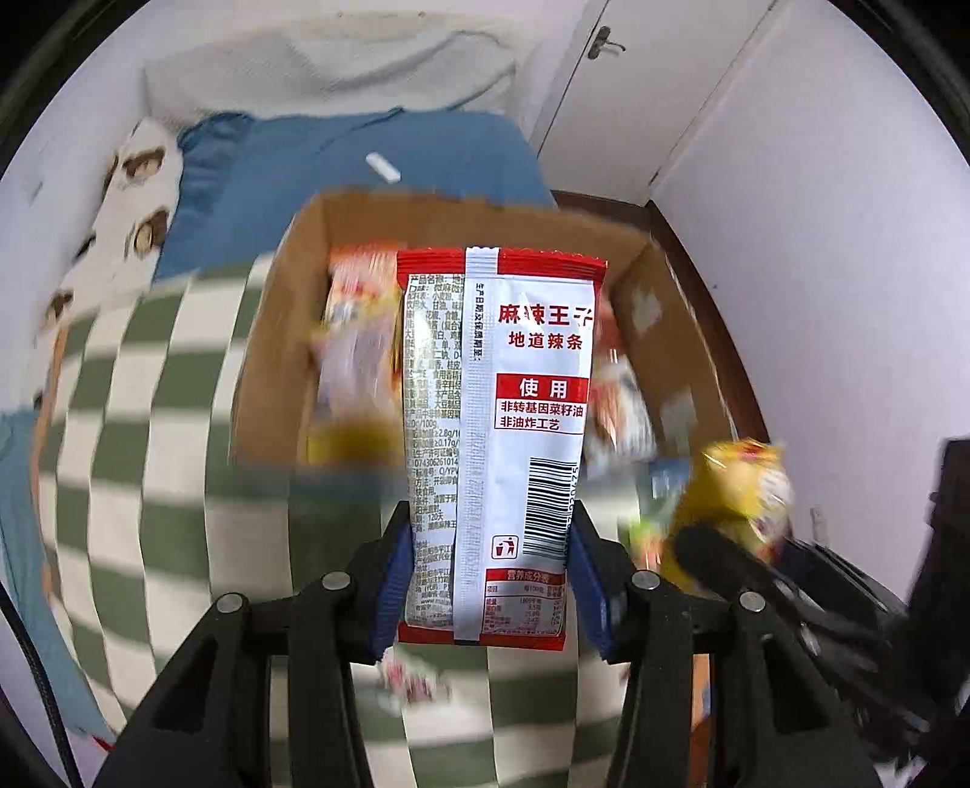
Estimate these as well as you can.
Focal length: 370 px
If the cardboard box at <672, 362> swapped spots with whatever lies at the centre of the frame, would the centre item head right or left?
right
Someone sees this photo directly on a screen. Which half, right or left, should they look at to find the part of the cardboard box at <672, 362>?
right
